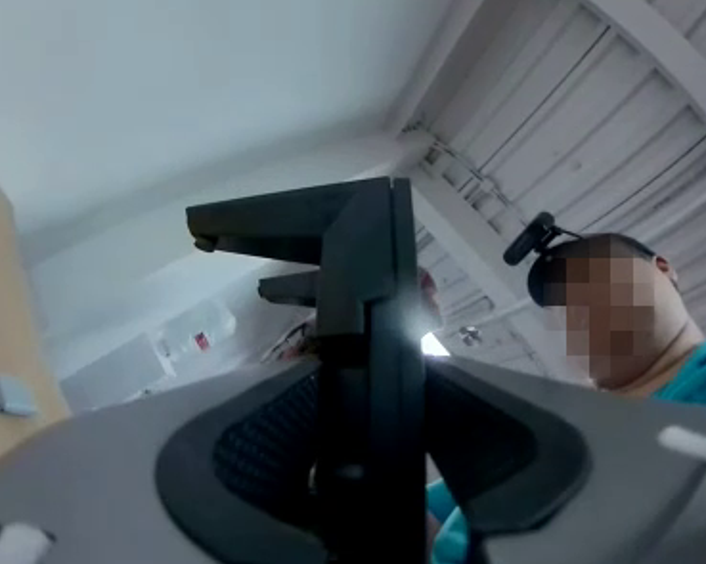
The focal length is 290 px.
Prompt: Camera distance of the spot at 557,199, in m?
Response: 1.48 metres.

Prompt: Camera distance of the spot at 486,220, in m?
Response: 1.93 metres.

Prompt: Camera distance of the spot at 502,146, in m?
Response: 1.53 metres.

